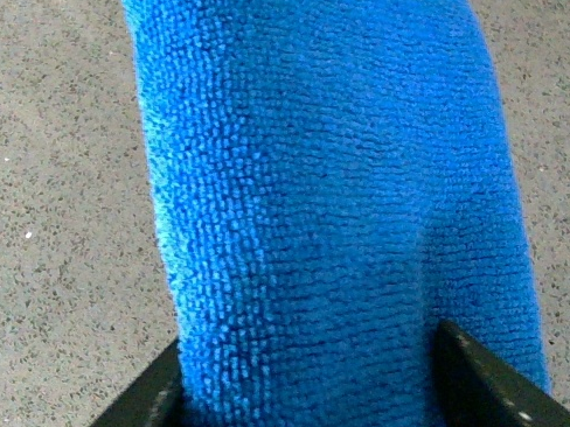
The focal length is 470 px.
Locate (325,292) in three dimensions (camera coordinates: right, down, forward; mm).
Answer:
(7, 13, 77)

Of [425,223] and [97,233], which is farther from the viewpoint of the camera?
[97,233]

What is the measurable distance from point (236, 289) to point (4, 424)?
24.2 cm

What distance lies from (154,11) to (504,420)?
0.09m

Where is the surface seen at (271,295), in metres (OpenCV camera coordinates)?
(-0.002, 0.013, 0.072)

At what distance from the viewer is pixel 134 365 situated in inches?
9.47

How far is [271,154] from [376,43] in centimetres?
5.1

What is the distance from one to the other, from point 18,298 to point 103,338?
0.192 ft

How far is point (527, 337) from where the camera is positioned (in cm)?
10.8

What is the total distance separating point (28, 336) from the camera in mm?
252

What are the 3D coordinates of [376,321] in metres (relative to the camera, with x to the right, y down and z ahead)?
(0.016, 0.019, 0.083)

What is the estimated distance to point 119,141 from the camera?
0.28 metres

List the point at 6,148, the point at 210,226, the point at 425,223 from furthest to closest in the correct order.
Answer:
the point at 6,148, the point at 425,223, the point at 210,226

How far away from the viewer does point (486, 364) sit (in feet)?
0.26

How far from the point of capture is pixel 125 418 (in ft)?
0.21

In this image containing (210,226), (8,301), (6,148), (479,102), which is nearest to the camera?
(210,226)

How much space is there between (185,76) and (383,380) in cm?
6.4

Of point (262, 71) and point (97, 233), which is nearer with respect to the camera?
point (262, 71)

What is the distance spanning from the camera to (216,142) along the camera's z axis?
7.9 centimetres

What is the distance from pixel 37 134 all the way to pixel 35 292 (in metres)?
0.10

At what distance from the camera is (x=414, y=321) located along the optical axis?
9.0cm

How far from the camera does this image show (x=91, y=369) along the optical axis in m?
0.24

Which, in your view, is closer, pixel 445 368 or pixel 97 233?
pixel 445 368
